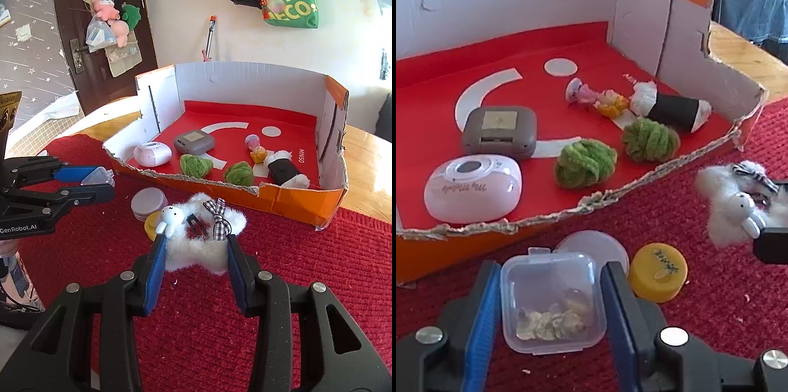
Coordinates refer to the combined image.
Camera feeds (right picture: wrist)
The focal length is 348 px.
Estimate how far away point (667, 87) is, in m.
0.301
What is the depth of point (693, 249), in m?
0.179
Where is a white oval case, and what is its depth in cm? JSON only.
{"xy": [472, 188], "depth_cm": 15.8}
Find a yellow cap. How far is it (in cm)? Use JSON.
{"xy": [658, 272], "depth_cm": 15.6}
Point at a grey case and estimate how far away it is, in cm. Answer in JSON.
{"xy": [498, 131], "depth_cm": 20.9}
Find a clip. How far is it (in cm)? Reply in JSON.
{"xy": [743, 201], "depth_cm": 14.3}
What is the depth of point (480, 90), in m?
0.278
